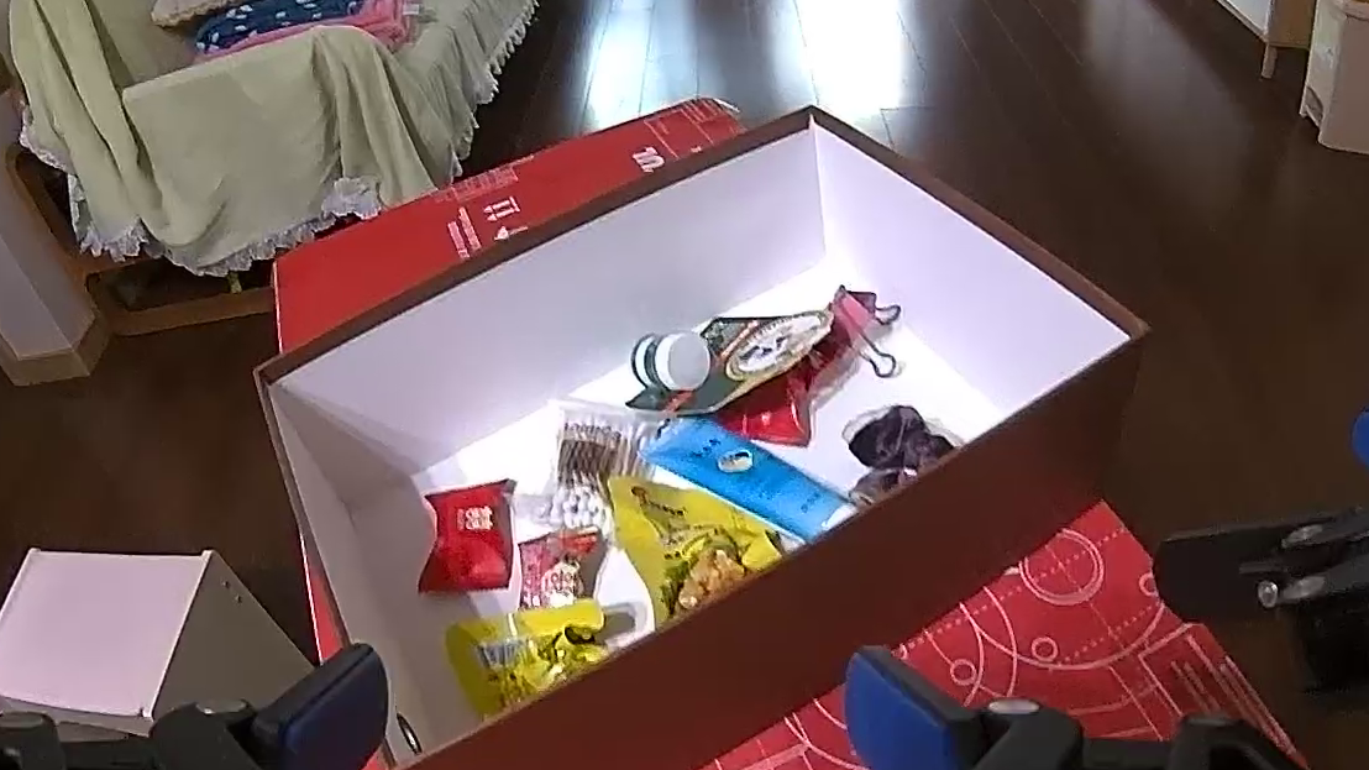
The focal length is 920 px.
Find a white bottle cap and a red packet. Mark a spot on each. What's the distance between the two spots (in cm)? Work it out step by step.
White bottle cap: pixel (671, 360), depth ≈ 49.4 cm
Red packet: pixel (467, 533), depth ≈ 47.3 cm
Difference in the image plane ≈ 14.0 cm
Depth difference = 49.4 - 47.3 = 2.1 cm
Straight-line distance = √(difference in the image plane² + depth difference²) = √(14.0² + 2.1²) = 14.2 cm
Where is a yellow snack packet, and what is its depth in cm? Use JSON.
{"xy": [529, 656], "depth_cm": 40.5}
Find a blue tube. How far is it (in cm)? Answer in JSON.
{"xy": [745, 483], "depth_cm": 45.3}
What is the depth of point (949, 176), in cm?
177.9
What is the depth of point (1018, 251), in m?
0.395
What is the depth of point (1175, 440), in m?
1.227
